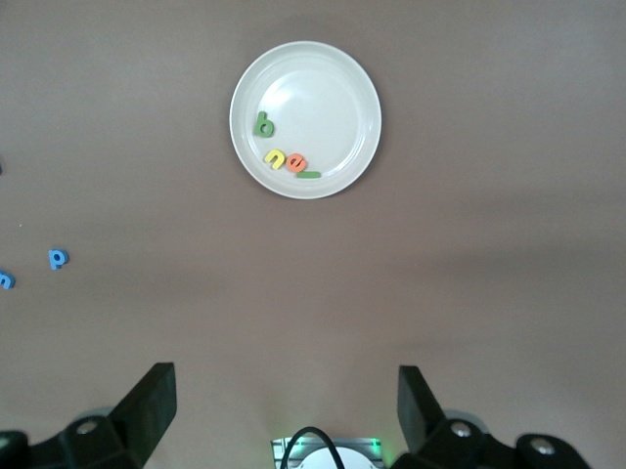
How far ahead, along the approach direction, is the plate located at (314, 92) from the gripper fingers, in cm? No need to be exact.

36 cm.

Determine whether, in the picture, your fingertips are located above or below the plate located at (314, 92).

Below.

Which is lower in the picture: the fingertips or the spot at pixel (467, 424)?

The spot at pixel (467, 424).

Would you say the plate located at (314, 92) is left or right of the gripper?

Right.

